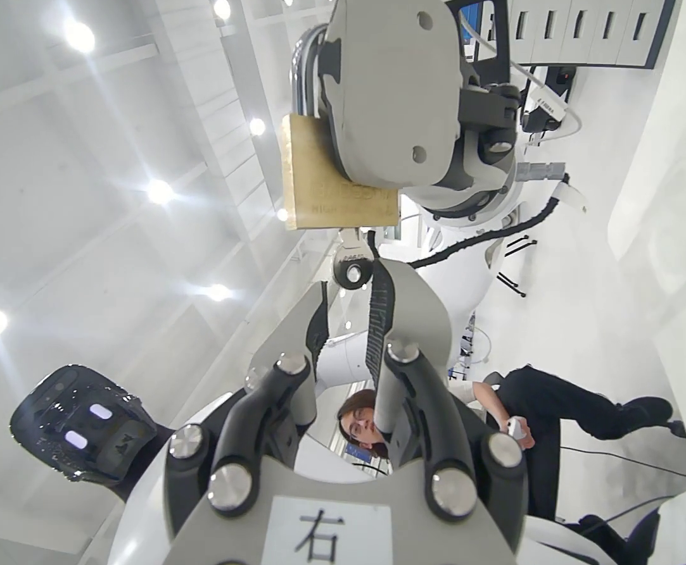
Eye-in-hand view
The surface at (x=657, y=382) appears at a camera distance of 1.2 m.
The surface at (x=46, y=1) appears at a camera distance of 1.8 m.
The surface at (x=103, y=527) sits 2.7 m from the camera.
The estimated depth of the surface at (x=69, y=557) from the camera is 2.4 m.
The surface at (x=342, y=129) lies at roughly 0.1 m from the camera.
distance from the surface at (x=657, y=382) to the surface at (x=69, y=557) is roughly 4.6 m
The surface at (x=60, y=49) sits 2.0 m from the camera.
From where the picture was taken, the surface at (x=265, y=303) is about 4.5 m away.
